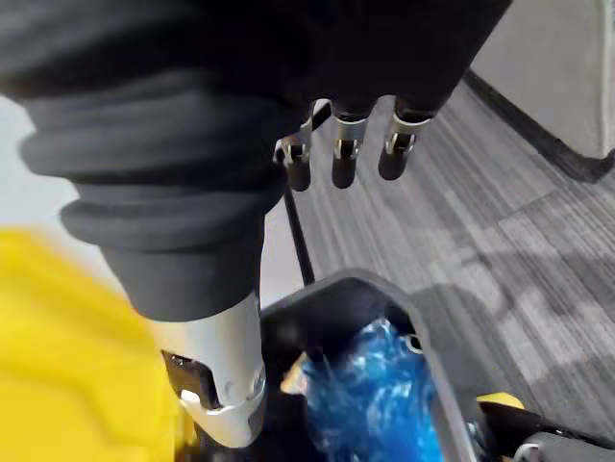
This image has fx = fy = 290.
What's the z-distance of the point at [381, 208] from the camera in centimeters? 77.5
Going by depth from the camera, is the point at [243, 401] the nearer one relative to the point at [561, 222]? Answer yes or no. Yes
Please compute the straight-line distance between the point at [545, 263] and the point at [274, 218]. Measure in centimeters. 57.9
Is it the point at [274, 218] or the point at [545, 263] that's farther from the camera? point at [274, 218]
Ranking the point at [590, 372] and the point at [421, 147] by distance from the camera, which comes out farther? point at [421, 147]
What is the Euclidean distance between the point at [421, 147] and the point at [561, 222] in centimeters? 35.6
